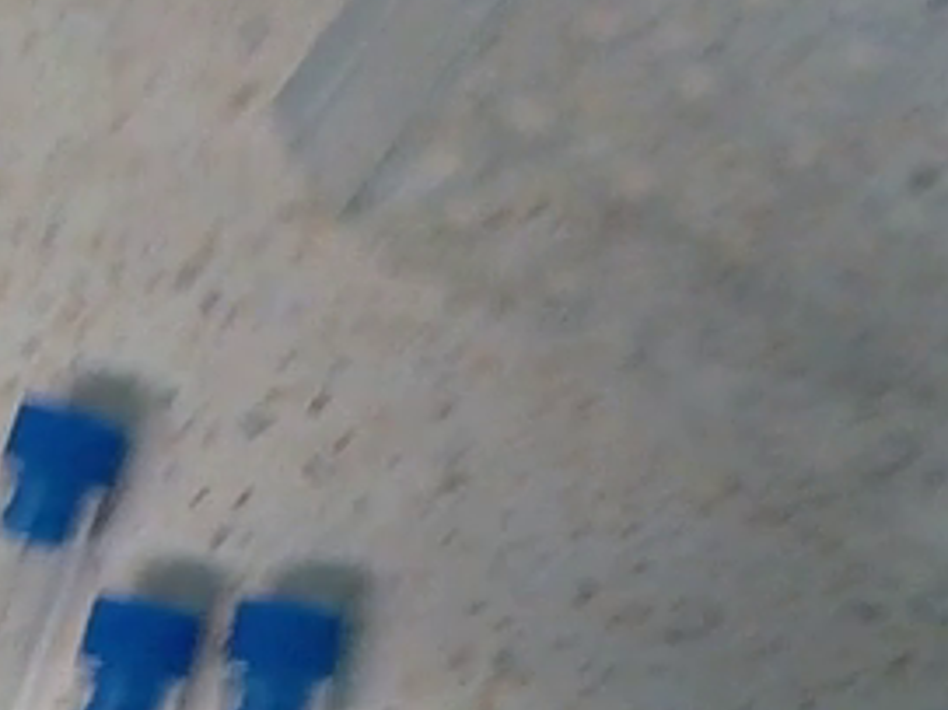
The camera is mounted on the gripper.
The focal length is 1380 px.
1. I'm curious how wide the blue lid at pixel <68, 449> is.
Around 16 millimetres.
